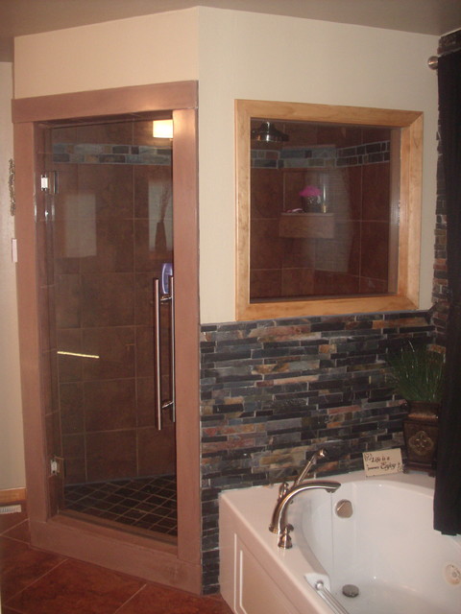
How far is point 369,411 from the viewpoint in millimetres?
2916

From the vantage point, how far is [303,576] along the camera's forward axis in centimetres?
200

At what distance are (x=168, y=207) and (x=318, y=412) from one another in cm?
113

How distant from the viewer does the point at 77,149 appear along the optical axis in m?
2.98

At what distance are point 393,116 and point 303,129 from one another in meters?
0.41

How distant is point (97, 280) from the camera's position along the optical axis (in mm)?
3236

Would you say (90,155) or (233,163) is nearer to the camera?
(233,163)

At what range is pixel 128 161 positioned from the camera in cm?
317

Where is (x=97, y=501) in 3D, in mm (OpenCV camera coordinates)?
(-648, 947, 3127)

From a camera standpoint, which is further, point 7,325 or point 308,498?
point 7,325

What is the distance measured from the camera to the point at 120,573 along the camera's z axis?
2850 millimetres

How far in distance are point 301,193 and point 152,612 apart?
185cm

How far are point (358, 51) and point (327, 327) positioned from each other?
1173 millimetres

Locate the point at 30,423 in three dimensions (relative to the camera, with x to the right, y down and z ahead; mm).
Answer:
(-928, 541, 2975)

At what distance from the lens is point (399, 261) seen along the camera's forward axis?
292 centimetres

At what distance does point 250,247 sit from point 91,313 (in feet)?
3.30

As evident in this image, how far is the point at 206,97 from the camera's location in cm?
251

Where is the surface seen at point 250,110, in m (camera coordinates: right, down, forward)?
(0.08, -0.78, 2.55)

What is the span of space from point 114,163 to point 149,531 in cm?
176

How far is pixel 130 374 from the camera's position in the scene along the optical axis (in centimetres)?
337
